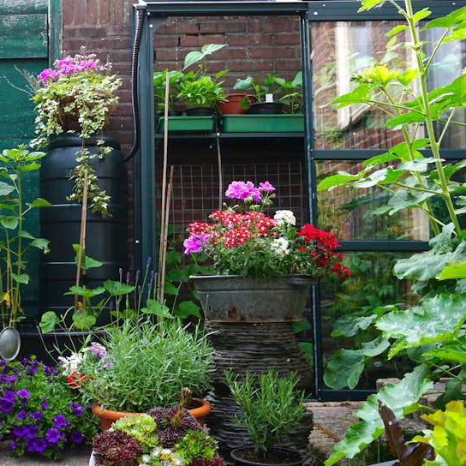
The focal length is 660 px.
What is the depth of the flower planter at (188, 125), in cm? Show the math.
Edge pixels: (158, 124), (214, 124)
Actual size ≈ 29.3 cm
Size in the image = 214 − 158 = 56 px
Depth = focal length × actual size / size in the image = 660 × 29.3 / 56 = 345.3 cm
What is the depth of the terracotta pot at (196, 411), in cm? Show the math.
Edge pixels: (96, 417), (211, 409)
Actual size ≈ 36.1 cm
Size in the image = √((211 − 96)² + (417 − 409)²) = 115 px
Depth = focal length × actual size / size in the image = 660 × 36.1 / 115 = 207.2 cm
